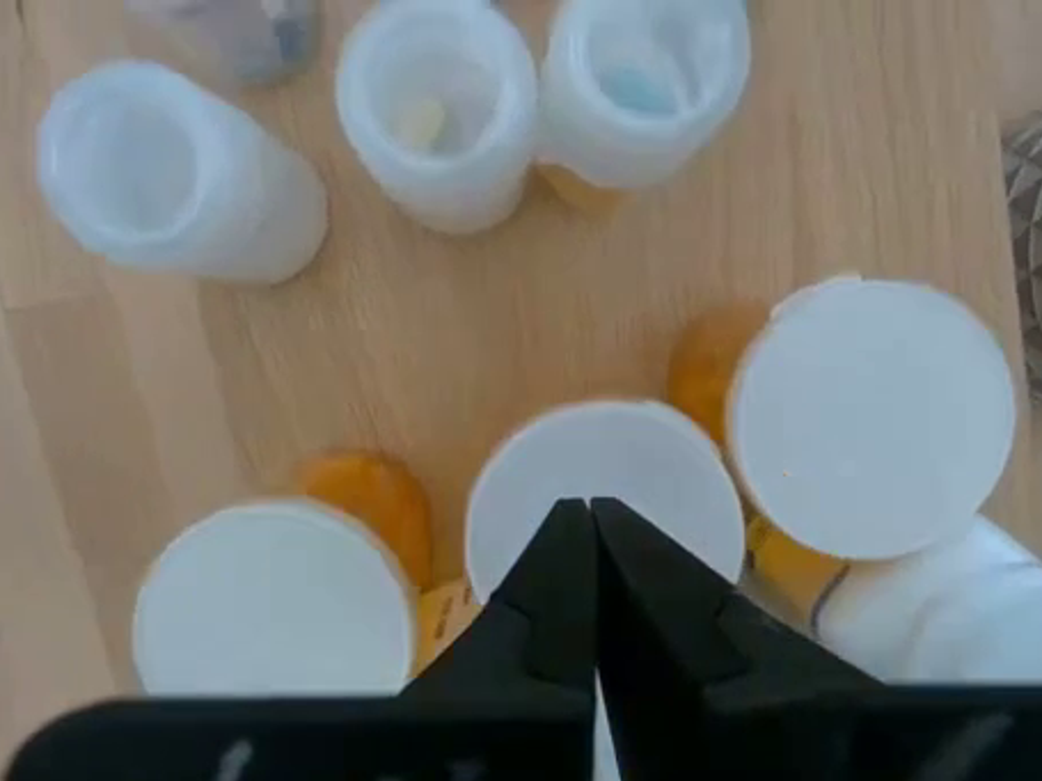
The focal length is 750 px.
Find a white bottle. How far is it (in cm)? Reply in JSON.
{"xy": [184, 195], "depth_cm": 12.0}
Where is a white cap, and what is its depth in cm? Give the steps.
Pixel: (275, 608)
Edge pixels: (140, 597), (413, 597)
Size in pixels = 413 − 140 = 273 px
Physical size ≈ 4.4 cm
Distance from the camera = focal length × physical size ÷ size in pixels = 750 × 4.4 ÷ 273 = 12.1 cm
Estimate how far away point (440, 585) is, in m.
0.185
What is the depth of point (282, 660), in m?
0.123
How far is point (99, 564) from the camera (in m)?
0.334
